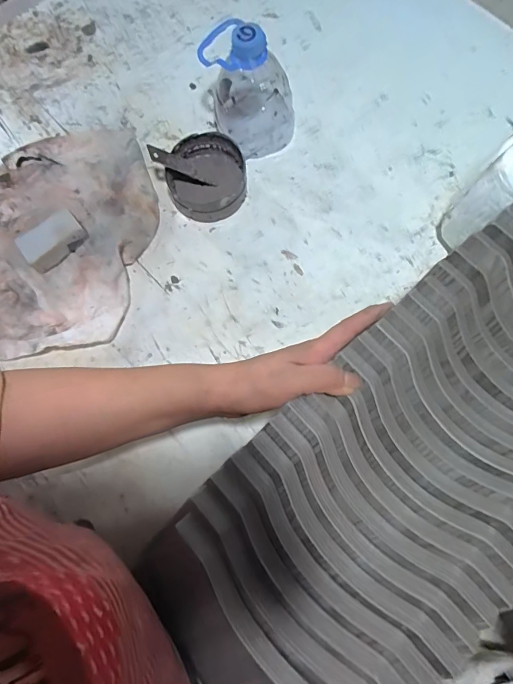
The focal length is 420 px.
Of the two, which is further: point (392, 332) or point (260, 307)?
point (260, 307)

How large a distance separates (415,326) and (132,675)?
0.287 meters

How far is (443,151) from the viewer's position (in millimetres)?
522

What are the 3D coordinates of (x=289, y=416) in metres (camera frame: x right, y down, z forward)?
(0.025, 0.056, 0.314)

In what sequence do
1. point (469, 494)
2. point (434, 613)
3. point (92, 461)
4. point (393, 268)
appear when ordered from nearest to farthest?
point (434, 613), point (469, 494), point (92, 461), point (393, 268)

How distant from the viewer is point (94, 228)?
0.490 metres

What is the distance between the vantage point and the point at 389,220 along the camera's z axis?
1.640 ft

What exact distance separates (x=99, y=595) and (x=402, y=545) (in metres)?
0.207

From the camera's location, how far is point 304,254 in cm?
49.1

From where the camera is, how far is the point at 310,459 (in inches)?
12.18

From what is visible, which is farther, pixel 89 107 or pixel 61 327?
pixel 89 107

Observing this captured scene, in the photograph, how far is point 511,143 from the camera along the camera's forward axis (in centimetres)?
37.8

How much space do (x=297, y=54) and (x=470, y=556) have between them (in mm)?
609

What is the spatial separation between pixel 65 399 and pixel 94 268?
21.0 cm

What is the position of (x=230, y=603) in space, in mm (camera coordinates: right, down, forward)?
(-18, 184, 297)

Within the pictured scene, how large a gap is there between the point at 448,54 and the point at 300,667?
70.5cm

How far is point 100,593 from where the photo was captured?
211 mm

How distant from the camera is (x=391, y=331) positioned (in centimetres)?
33.0

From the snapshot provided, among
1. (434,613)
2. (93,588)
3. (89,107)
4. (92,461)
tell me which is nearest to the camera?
(93,588)

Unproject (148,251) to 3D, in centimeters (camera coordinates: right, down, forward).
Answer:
(-12.7, -10.7, 49.5)

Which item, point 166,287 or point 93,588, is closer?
point 93,588

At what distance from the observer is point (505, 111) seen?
0.532 metres

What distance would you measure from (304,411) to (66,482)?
266 mm
